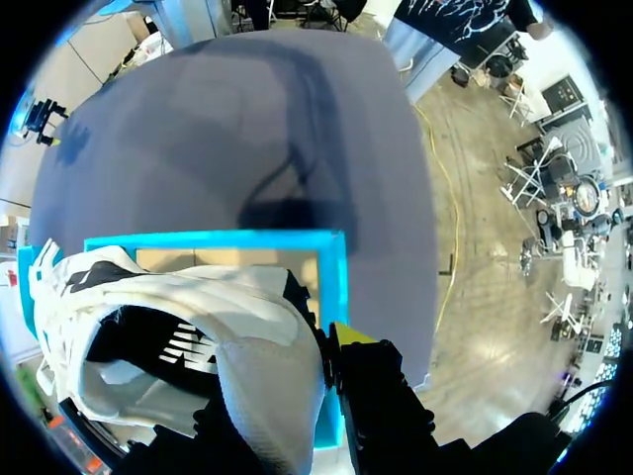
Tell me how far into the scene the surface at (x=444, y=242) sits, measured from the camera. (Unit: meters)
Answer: The surface at (x=444, y=242) sits about 1.229 m away.
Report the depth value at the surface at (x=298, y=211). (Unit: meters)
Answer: Close to 0.343 m.
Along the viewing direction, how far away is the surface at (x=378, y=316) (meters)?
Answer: About 0.346 m from the camera.
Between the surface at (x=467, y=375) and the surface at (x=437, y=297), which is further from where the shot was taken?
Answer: It's the surface at (x=467, y=375).
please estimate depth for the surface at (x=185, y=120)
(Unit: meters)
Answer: Estimated at 0.330 m.
